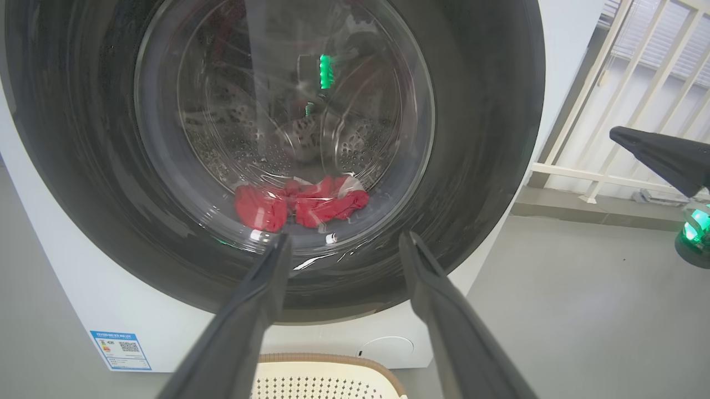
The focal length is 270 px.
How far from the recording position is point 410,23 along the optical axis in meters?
0.221

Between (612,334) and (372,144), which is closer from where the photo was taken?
(372,144)

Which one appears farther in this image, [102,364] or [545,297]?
[545,297]

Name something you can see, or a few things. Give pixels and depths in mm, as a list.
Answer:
- washing machine door [487, 165]: 276 mm
- red clothes [303, 202]: 388 mm
- white railing [626, 111]: 1286 mm

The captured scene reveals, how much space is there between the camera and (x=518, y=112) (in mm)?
245

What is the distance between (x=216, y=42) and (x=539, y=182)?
174.9 centimetres

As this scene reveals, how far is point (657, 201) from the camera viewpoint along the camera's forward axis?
63.08 inches

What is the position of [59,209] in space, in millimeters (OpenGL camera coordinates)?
(-324, 6, -278)

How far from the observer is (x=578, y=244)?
3.876ft

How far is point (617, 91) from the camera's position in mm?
1219

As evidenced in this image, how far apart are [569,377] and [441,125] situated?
27.90 inches

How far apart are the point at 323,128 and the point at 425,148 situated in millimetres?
138

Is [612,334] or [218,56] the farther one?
[612,334]

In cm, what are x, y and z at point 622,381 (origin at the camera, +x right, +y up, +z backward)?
(64.4, -40.5, -61.0)

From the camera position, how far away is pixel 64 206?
0.815 feet

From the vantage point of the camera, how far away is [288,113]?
341 mm

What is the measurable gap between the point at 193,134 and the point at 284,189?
5.20 inches

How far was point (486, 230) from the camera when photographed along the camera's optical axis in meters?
0.303
